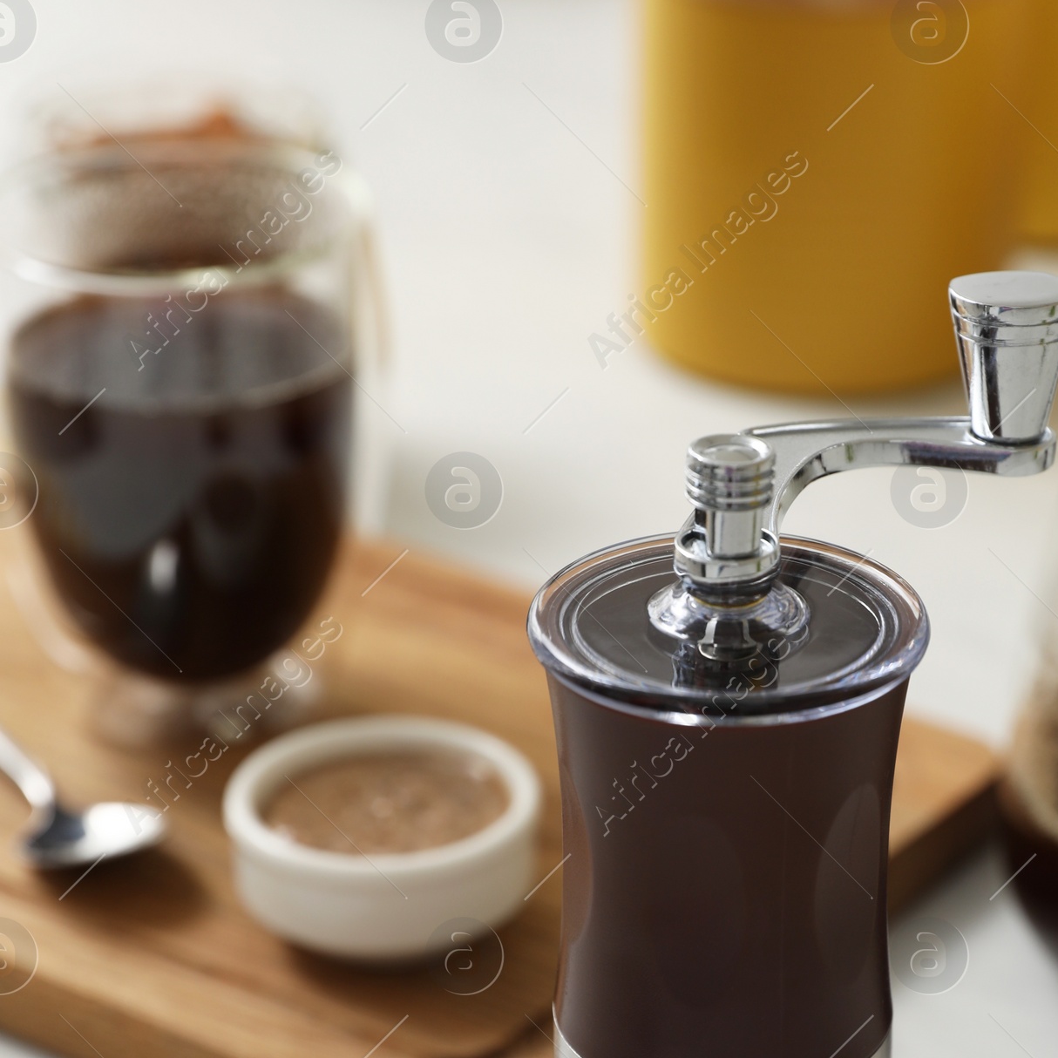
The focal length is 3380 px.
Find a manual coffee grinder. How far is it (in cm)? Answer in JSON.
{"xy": [738, 1017], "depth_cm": 49.7}
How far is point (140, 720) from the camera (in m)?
0.746
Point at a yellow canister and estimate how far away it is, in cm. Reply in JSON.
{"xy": [824, 105], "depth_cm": 87.9}
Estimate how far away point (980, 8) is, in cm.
88.1
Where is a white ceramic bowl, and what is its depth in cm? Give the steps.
Pixel: (379, 881)
Edge pixels: (233, 851), (533, 847)
Apparent span = sqrt((533 - 233)^2 + (851 - 847)^2) = 300 px
True span ≈ 5.8 cm
Depth = focal length * true span / apparent span = 3380 * 5.8 / 300 = 65.3 cm
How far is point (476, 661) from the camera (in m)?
0.770
